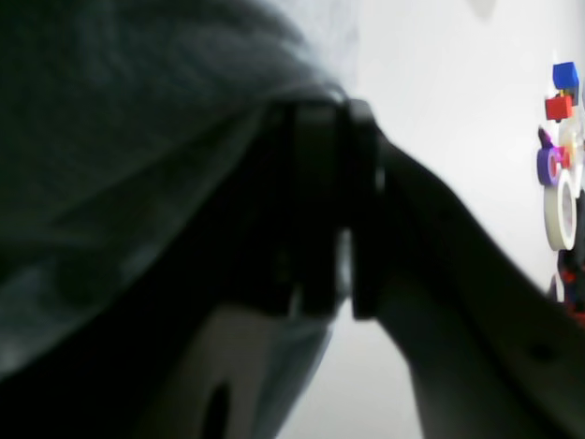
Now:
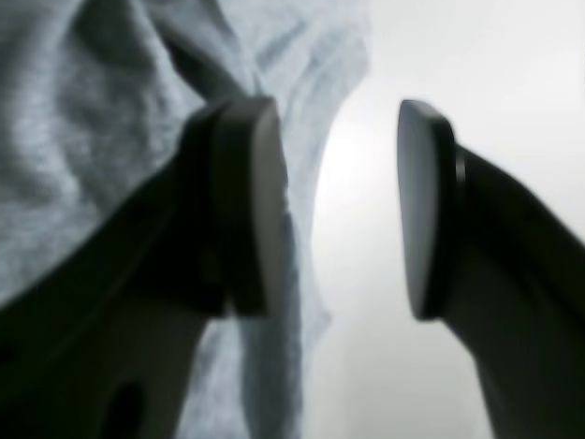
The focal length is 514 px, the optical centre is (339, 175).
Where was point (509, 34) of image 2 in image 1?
[474, 107]
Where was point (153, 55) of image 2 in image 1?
moved
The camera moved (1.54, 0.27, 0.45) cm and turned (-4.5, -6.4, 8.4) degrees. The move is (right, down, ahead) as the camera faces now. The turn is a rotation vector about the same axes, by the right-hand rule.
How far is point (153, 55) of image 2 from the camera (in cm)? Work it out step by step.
Same point in image 1: it moved, so can't triangulate
Depth by eye ~ 18.3 cm
